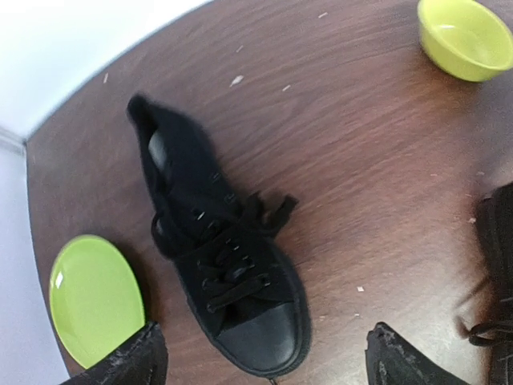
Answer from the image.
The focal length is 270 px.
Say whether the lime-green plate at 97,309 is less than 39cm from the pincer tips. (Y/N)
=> Y.
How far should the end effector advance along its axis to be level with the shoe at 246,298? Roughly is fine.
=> 7cm.
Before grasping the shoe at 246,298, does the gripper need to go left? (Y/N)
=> Y.
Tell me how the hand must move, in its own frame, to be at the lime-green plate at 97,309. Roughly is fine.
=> 18cm to the left, 12cm down, 10cm forward.
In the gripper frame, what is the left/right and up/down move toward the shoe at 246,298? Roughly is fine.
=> 1cm to the left, 4cm down.
